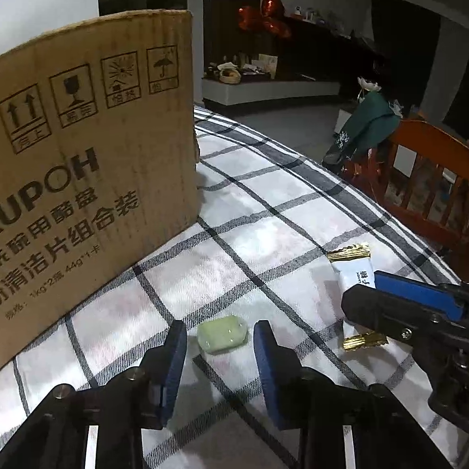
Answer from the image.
Query: Report the longest visible dimension of the pale yellow candy at [223, 333]. I need it in inches. Don't use digits.
Result: One inch.
Query: Ranking the pale yellow candy at [223, 333] and the striped cloth at [250, 260] by distance from the camera, which comes out farther?
Result: The striped cloth.
Query: I'm wondering whether the pale yellow candy at [223, 333] is less wide than 1.5 inches.
Result: Yes.
Query: Where along the depth axis is the cardboard box at [50, 168], counting from the camera? I need it in inches. Don't use digits.
Result: Three inches.
